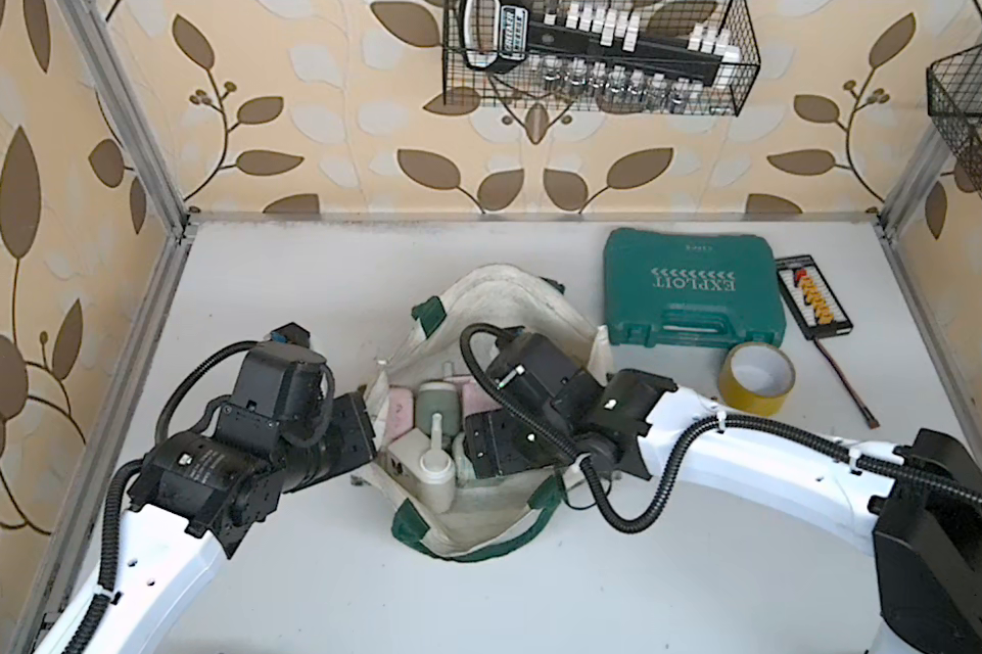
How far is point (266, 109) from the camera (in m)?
1.099
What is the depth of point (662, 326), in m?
1.042
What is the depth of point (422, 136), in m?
1.127
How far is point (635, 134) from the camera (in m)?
1.132
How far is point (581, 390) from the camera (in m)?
0.661
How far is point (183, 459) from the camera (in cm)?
51.7
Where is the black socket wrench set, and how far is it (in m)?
(579, 52), 0.866 m
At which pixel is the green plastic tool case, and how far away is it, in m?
(664, 289), 1.067 m
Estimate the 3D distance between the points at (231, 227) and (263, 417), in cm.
73.0
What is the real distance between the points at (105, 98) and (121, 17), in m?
0.120
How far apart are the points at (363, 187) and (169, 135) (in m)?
0.299
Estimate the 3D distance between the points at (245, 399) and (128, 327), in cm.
68.6
